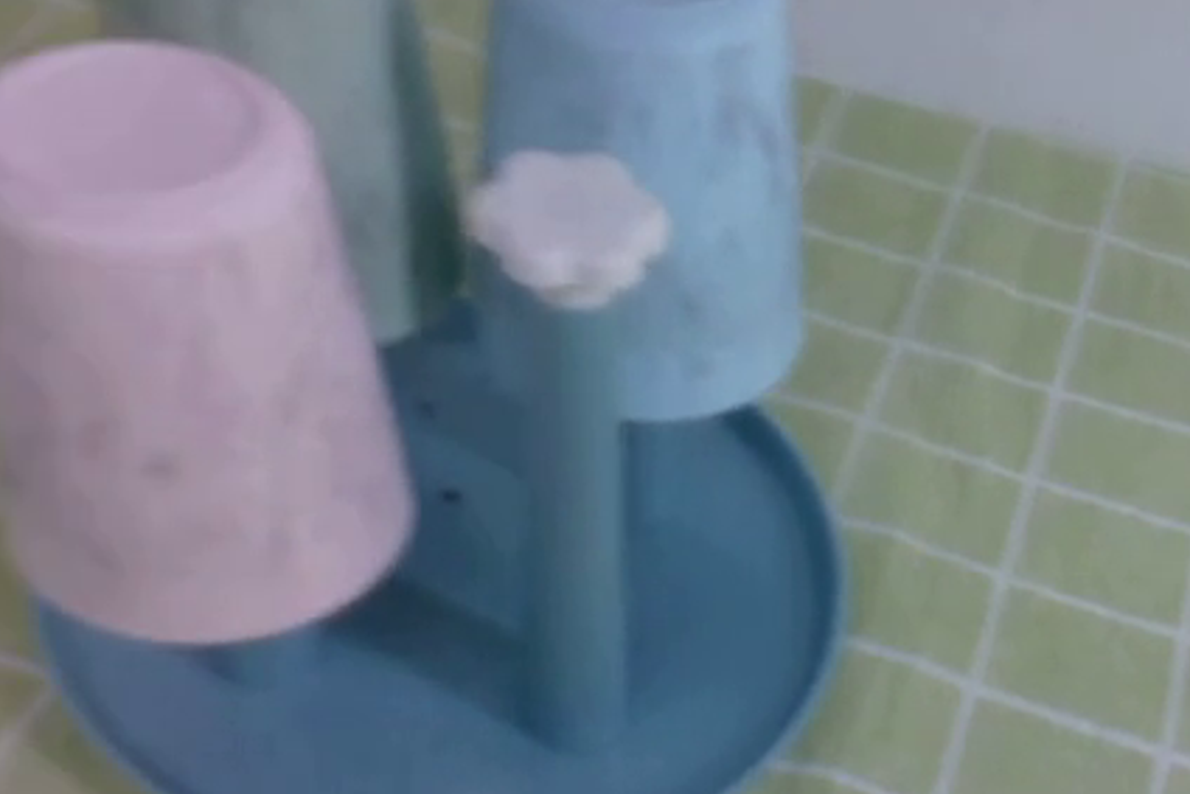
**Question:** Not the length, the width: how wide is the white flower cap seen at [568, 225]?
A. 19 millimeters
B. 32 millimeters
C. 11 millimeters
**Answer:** B. 32 millimeters

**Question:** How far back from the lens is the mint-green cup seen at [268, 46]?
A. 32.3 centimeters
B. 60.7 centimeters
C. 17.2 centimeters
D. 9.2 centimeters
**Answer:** A. 32.3 centimeters

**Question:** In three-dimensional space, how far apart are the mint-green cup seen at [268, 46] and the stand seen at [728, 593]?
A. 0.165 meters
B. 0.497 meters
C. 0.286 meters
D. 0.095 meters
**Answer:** A. 0.165 meters

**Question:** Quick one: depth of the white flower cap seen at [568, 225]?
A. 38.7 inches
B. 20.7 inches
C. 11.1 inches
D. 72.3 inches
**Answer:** C. 11.1 inches

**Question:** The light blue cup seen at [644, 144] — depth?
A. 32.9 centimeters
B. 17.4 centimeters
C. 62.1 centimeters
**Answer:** A. 32.9 centimeters

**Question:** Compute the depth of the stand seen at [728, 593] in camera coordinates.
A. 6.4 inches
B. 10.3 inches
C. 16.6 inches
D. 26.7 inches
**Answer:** C. 16.6 inches

